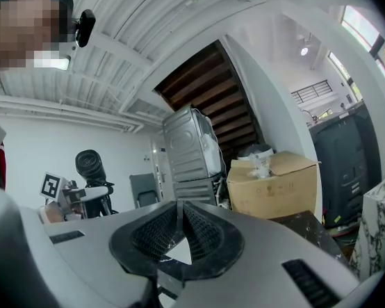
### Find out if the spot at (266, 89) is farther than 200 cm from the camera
no

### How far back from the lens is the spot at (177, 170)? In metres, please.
It's roughly 1.205 m from the lens.

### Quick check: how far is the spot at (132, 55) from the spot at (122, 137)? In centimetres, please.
Around 186.2 cm.

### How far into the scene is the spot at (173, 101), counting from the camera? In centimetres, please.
Depth: 180.9 cm.

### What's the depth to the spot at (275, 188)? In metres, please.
Close to 0.493 m.

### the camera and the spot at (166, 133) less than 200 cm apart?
yes

